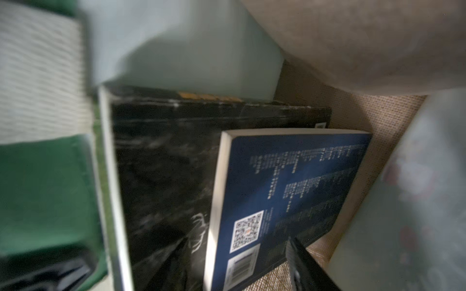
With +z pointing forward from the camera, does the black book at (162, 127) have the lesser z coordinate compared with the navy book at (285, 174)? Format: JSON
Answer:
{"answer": "yes"}
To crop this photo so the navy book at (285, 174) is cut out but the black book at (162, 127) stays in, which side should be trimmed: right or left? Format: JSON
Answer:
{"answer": "right"}
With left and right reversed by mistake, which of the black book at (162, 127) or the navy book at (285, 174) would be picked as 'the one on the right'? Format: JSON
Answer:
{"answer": "the black book"}
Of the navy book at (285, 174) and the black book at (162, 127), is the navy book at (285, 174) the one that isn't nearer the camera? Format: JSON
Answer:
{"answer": "yes"}
